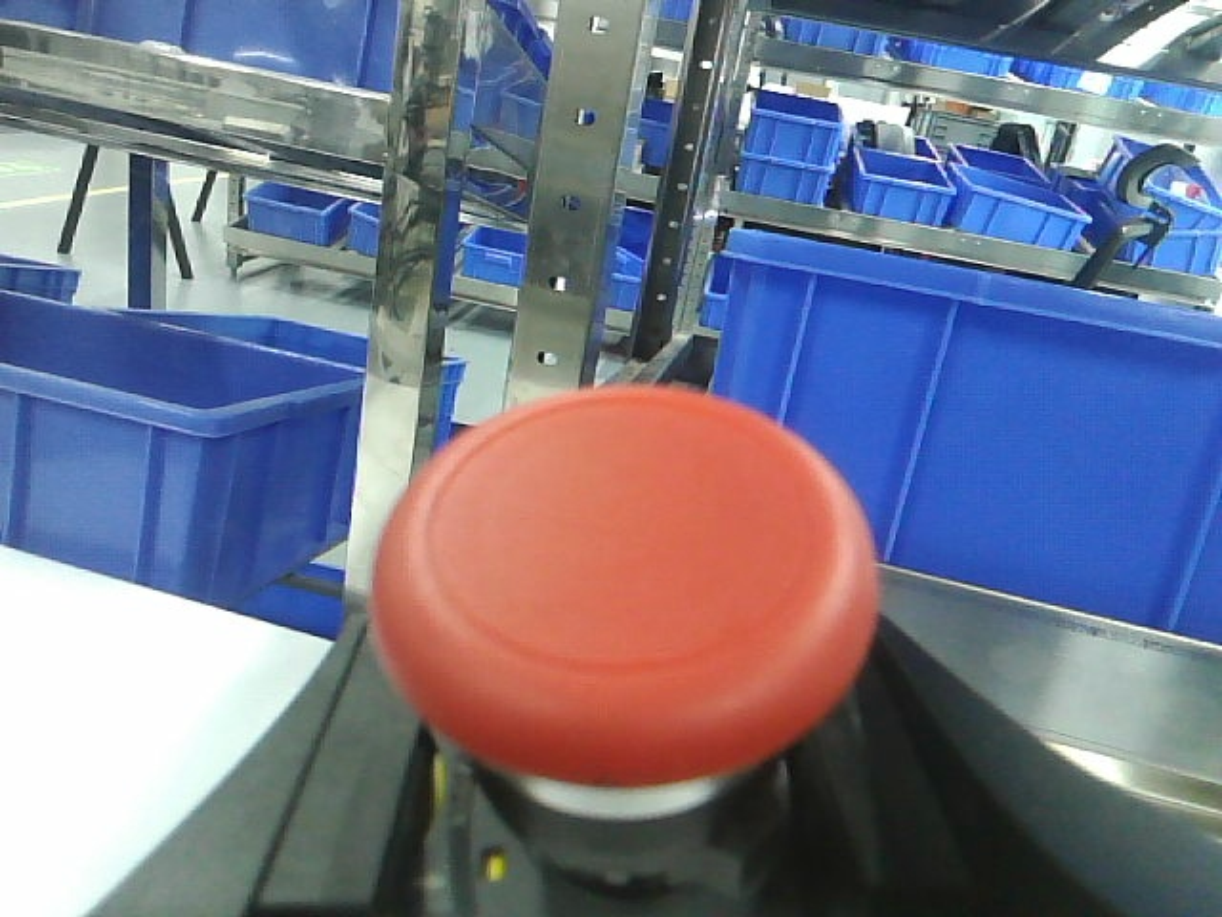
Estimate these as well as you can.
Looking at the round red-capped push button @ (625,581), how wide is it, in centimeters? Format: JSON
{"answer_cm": 4.2}
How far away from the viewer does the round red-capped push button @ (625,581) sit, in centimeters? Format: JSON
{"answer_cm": 7.7}
